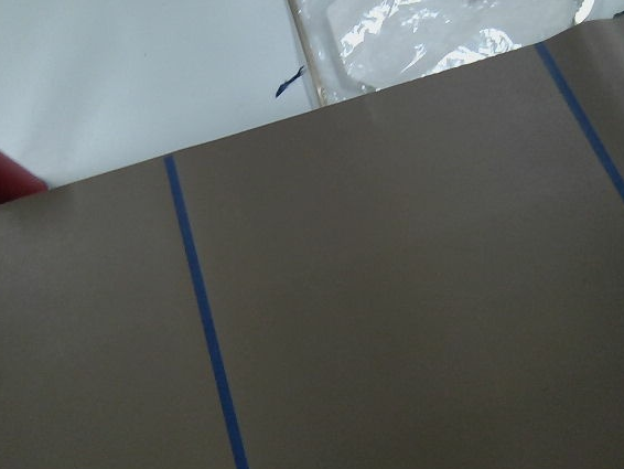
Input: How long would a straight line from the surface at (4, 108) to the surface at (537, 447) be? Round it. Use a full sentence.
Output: distance from the surface at (4, 108) to the surface at (537, 447) is roughly 28 inches
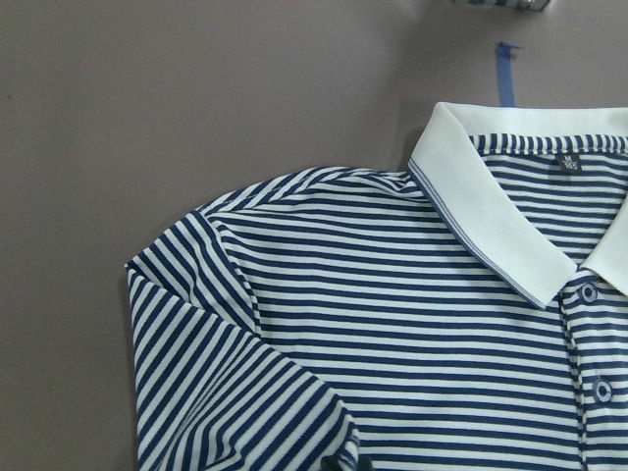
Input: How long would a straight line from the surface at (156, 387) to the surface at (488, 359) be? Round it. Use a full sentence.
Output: distance from the surface at (156, 387) to the surface at (488, 359) is roughly 6 inches
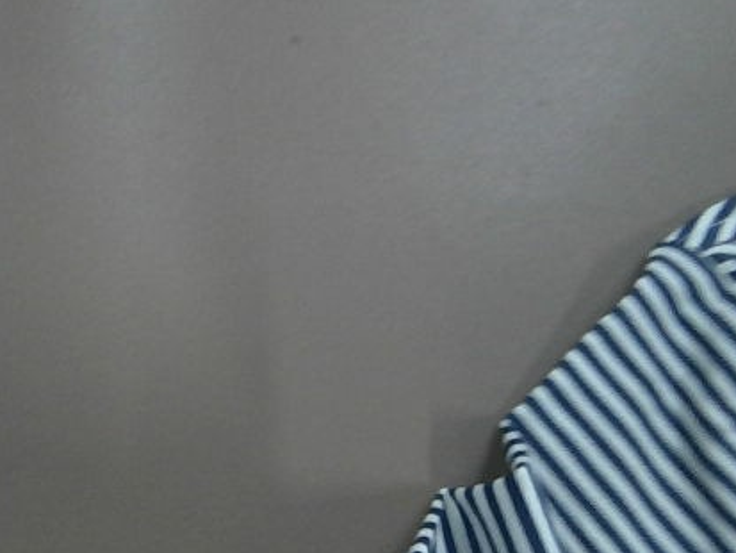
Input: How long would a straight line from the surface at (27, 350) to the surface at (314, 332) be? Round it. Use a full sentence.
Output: distance from the surface at (27, 350) to the surface at (314, 332) is roughly 3 inches
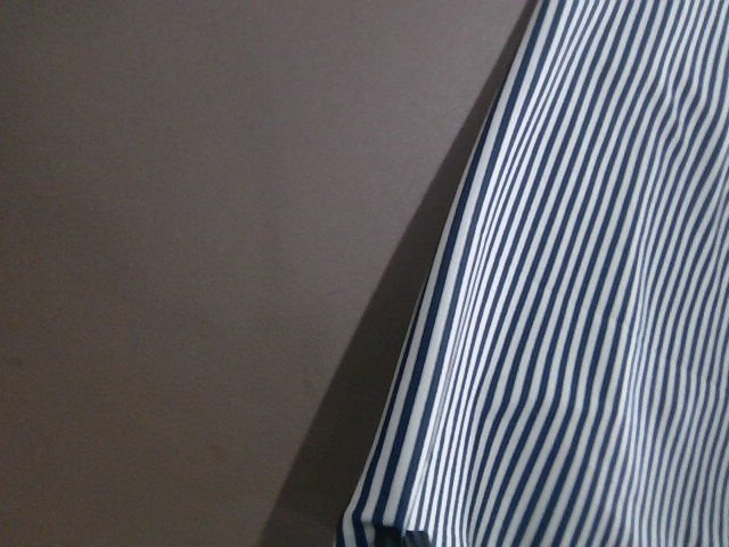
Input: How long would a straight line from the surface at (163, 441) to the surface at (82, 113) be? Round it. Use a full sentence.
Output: distance from the surface at (163, 441) to the surface at (82, 113) is roughly 4 inches
